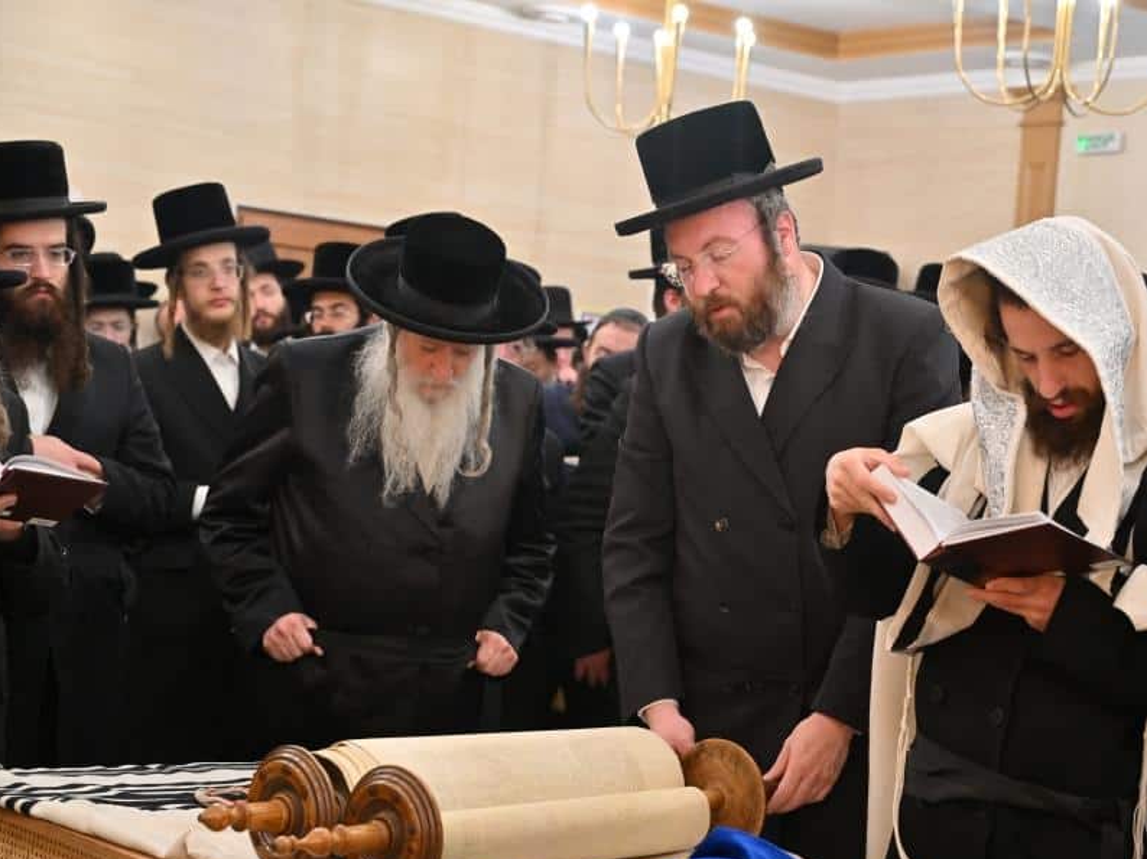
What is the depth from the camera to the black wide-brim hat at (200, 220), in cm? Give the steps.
Edge pixels: (132, 263), (267, 229)
Actual size across the view ~ 31.5 cm
Size in pixels = sqrt((267 - 132)**2 + (263 - 229)**2) = 139 px
Focal length ~ 2300 px
Depth = focal length * actual size / size in pixels = 2300 * 31.5 / 139 = 521.2 cm
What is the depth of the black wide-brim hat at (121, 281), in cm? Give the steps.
Edge pixels: (87, 288), (156, 287)
Actual size across the view ~ 20.7 cm
Size in pixels = sqrt((156 - 87)**2 + (288 - 287)**2) = 69 px
Depth = focal length * actual size / size in pixels = 2300 * 20.7 / 69 = 690.0 cm
